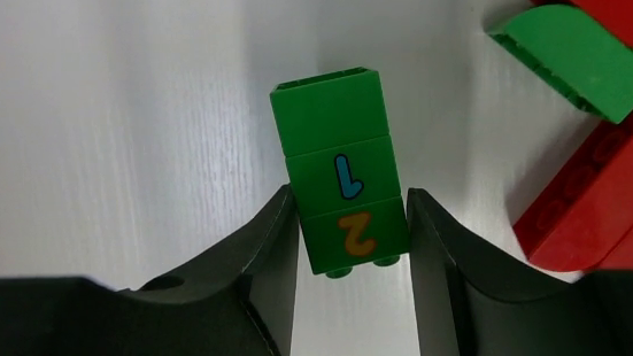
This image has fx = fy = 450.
Input: Judging by the image, which way, down or up, should the small green brick at (x=313, y=171) go to reach the green lego at (x=603, y=77)?
Output: Up
Input: So in this shot, is the small green brick at (x=313, y=171) right or left of the green lego at (x=603, y=77)?
Output: Left
Input: Assess: does a 1 cm forward motion of the gripper leave the fingertips short of the green lego at (x=603, y=77)? Yes or no?
Output: Yes
